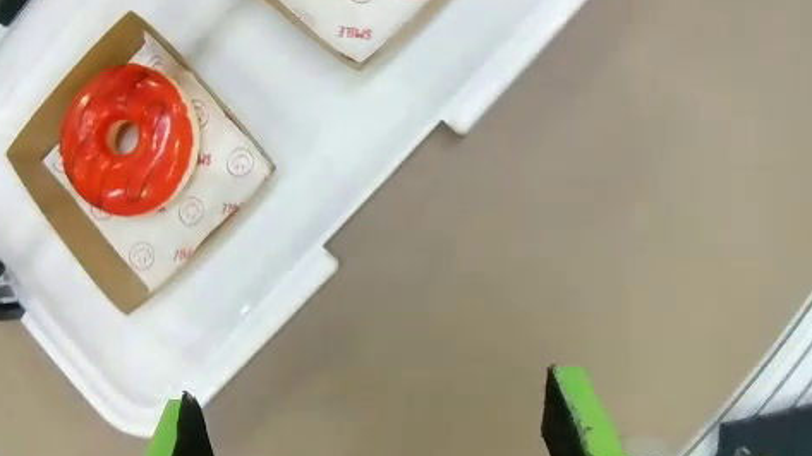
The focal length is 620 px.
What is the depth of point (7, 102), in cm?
41.3
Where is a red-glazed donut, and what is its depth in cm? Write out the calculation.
Pixel: (131, 184)
Opposite edges: (128, 64), (128, 215)
Apparent span = 215 − 64 = 151 px
Real span ≈ 9.2 cm
Distance = focal length × real span ÷ apparent span = 620 × 9.2 ÷ 151 = 37.8 cm
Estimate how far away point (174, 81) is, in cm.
36.4
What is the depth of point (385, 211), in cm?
36.8
